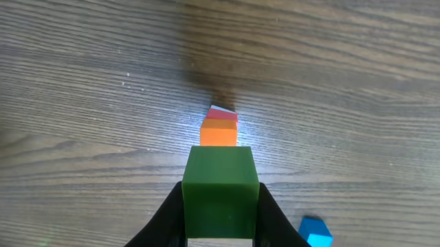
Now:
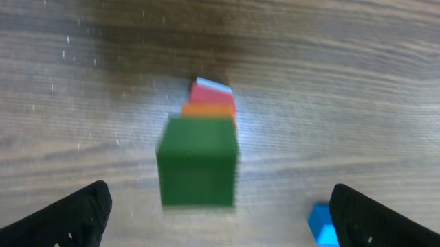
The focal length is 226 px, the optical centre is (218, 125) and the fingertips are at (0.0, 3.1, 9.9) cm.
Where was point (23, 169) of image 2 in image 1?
[76, 166]
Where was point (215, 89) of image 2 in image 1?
[224, 115]
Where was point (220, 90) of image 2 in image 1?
[227, 114]
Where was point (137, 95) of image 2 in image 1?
[167, 115]
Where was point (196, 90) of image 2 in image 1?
[210, 115]
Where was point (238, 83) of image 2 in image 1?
[241, 110]
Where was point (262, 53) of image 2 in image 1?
[259, 90]
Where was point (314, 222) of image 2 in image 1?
[303, 233]
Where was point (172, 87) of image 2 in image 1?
[193, 111]
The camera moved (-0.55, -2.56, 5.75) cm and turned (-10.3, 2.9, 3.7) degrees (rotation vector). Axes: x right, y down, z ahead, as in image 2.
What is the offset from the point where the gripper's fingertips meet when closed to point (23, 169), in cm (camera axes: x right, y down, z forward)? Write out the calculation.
In image 1: (76, 166)
Lens distortion: small
Corrected for the turn = (76, 166) rotated by (10.3, -2.9, -3.7) degrees = (64, 135)
Shift in x = 64 - 23 = 41 px
Pixels from centre = 64 - 218 = -154 px
Depth = (focal length × move right - pixels from centre × move ahead) / shift = (226 × (-0.55) - (-154) × 5.75) / 41 = (-124.3 - (-885.5)) / 41 = 761.2 / 41 = 18.6 cm
Right of the camera ≈ -16.3 cm
Down from the camera ≈ 3.6 cm
Offset = (right, down, depth) - fingertips = (-16.3, 3.6, 18.6) - (0.0, 3.1, 9.9) = (-16.3, 0.5, 8.7) cm
Is that point where the fingertips would close? no
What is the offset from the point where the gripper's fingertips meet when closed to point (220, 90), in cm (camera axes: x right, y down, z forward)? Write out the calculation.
In image 1: (227, 114)
Lens distortion: small
Corrected for the turn = (227, 114) rotated by (10.3, -2.9, -3.7) degrees = (214, 72)
Shift in y = 72 - 90 = -18 px
Pixels from centre = 72 - 125 = -53 px
Depth = (focal length × move down - pixels from centre × move ahead) / shift = (226 × (-2.56) - (-53) × 5.75) / (-18) = (-578.56 - (-304.75)) / (-18) = -273.81 / (-18) = 15.2 cm
Right of the camera = (x - centre x) × depth / focal length = (220 - 218) × 15.2 / 226 = 0.1 cm
Down from the camera = (y - centre y) × depth / focal length = (90 - 125) × 15.2 / 226 = -2.4 cm
Offset = (right, down, depth) - fingertips = (0.1, -2.4, 15.2) - (0.0, 3.1, 9.9) = (0.1, -5.5, 5.3) cm
Is that point where the fingertips would close? no
